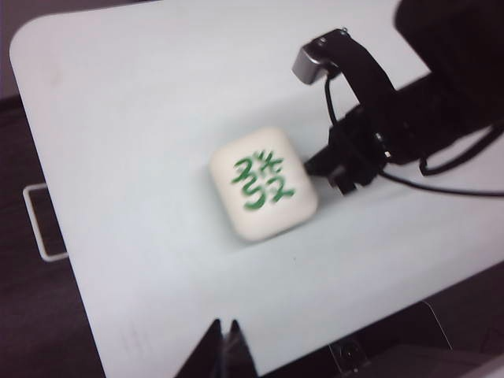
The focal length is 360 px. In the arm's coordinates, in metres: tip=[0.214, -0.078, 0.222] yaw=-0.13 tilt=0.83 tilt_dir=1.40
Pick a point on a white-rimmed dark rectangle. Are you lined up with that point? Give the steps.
White-rimmed dark rectangle: pixel (43, 220)
Spot straight below the gripper: (232, 314)
Gap right in the picture ≈ -0.211 m
Gap up in the picture ≈ 0.091 m
Picture right, in the arm's axes = (cos(yaw), sin(yaw)) = (cos(-0.13), sin(-0.13)) = (0.992, -0.130)
Picture up, in the arm's axes = (-sin(yaw), cos(yaw)) = (0.130, 0.992)
Move = gap right · picture right + gap up · picture up = -0.211 · (0.992, -0.130) + 0.091 · (0.130, 0.992) = (-0.197, 0.118) m
Goal = tip + move = (0.214, -0.078) + (-0.197, 0.118) = (0.017, 0.040) m
Length of the move = √((-0.197)² + 0.118²) = 0.230 m
Lined up (within 0.02 m)? 0.230 ≥ 0.02, so no
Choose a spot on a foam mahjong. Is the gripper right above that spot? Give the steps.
Foam mahjong: pixel (261, 183)
Spot straight below the gripper: (232, 314)
Gap right in the picture ≈ 0.022 m
Gap up in the picture ≈ 0.117 m
Picture right, in the arm's axes = (cos(yaw), sin(yaw)) = (cos(-0.13), sin(-0.13)) = (0.992, -0.130)
Picture up, in the arm's axes = (-sin(yaw), cos(yaw)) = (0.130, 0.992)
Move = gap right · picture right + gap up · picture up = 0.022 · (0.992, -0.130) + 0.117 · (0.130, 0.992) = (0.037, 0.113) m
Goal = tip + move = (0.214, -0.078) + (0.037, 0.113) = (0.251, 0.035) m
Length of the move = √(0.037² + 0.113²) = 0.119 m
Lined up (within 0.02 m)? 0.119 ≥ 0.02, so no
